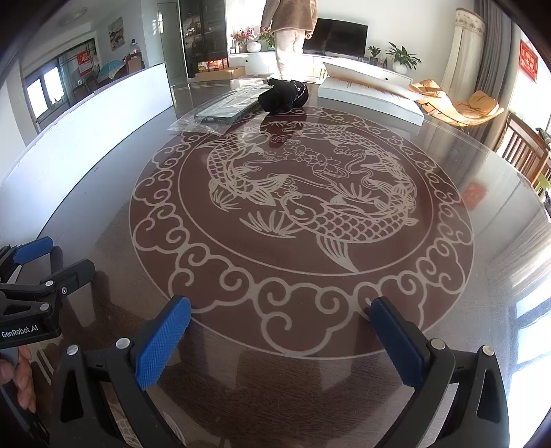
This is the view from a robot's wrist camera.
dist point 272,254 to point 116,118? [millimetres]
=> 339
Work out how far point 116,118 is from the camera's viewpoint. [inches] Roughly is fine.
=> 9
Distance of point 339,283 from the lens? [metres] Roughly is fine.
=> 0.12
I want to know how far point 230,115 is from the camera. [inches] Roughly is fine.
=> 10
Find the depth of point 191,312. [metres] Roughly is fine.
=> 0.11
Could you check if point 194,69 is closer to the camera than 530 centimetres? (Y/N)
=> Y.
